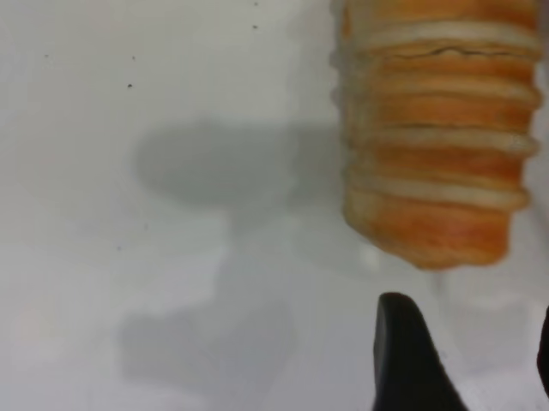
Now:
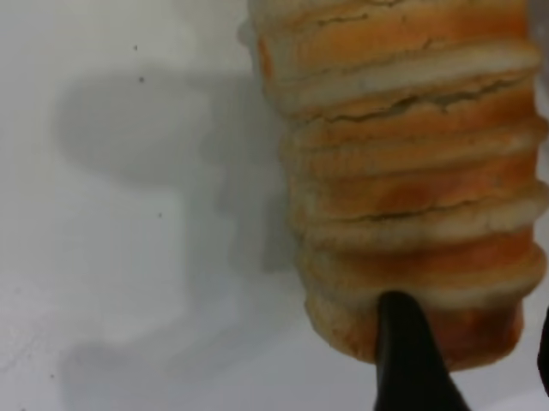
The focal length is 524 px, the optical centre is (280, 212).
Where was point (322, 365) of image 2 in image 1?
[345, 273]
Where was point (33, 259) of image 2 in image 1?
[154, 142]
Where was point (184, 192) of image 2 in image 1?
[269, 116]
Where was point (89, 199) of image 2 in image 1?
[202, 108]
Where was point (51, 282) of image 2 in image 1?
[162, 161]
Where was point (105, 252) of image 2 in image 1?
[204, 148]
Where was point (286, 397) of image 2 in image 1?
[313, 291]
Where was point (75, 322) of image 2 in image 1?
[172, 195]
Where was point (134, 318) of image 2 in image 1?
[214, 202]
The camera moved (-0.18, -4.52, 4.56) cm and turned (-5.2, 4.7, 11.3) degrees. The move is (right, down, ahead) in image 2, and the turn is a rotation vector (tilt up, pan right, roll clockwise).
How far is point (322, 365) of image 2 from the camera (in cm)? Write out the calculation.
Match in image 1: (345, 273)
Lens distortion: small
Without the rotation = (345, 273) rotated by (5.2, -4.7, -11.3) degrees = (308, 216)
Shift in y = 216 - 365 = -149 px
Pixels from centre = 216 - 212 = 4 px
Depth = (focal length × move down - pixels from centre × move ahead) / shift = (524 × (-4.52) - 4 × 4.56) / (-149) = (-2368.48 - 18.24) / (-149) = -2386.72 / (-149) = 16.0 cm
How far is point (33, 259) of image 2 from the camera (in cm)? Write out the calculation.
Match in image 1: (154, 142)
Lens distortion: small
Without the rotation = (154, 142) rotated by (5.2, -4.7, -11.3) degrees = (89, 122)
Shift in y = 122 - 259 = -137 px
Pixels from centre = 122 - 212 = -90 px
Depth = (focal length × move down - pixels from centre × move ahead) / shift = (524 × (-4.52) - (-90) × 4.56) / (-137) = (-2368.48 - (-410.4)) / (-137) = -1958.08 / (-137) = 14.3 cm
